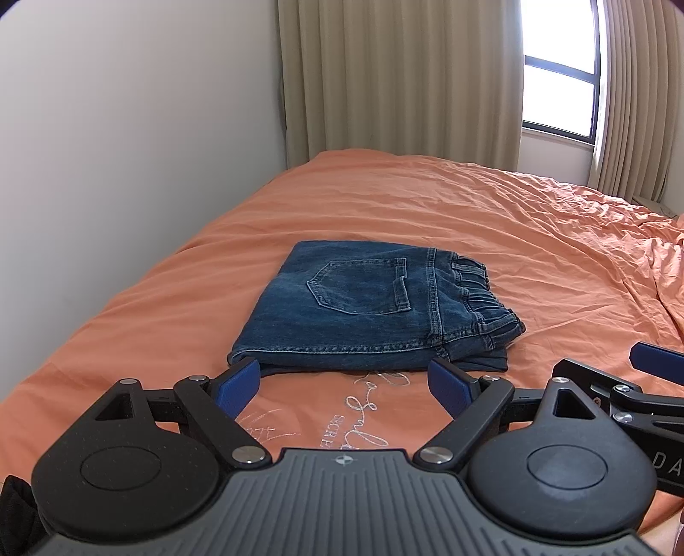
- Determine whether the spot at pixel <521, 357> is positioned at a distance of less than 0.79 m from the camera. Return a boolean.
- True
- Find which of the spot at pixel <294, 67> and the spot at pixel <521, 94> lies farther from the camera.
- The spot at pixel <294, 67>, I'd say.
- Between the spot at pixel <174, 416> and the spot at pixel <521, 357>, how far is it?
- About 0.40 m.
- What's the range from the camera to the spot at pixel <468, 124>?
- The camera is 1.44 m from the spot at pixel <468, 124>.
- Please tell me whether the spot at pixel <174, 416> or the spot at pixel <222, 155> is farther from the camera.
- I'd go with the spot at pixel <222, 155>.
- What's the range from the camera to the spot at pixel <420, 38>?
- The spot at pixel <420, 38> sits about 1.26 m away.
